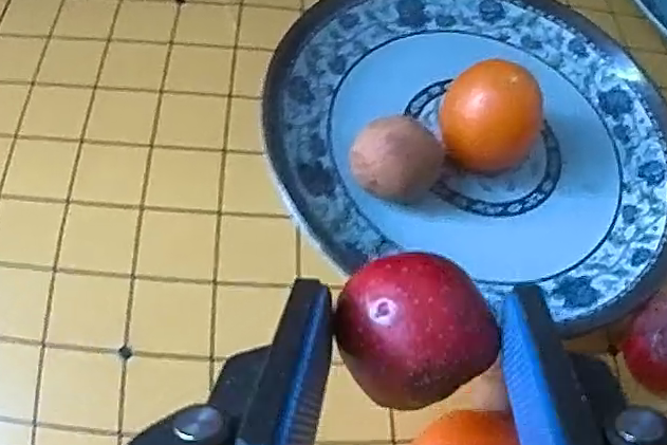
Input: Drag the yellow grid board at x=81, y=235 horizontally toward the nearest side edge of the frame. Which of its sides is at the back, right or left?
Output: right
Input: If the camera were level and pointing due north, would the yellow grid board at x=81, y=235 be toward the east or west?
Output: west
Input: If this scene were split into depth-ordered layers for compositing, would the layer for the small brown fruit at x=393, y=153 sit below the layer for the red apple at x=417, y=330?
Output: yes
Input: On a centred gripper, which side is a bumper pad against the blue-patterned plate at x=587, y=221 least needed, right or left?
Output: left
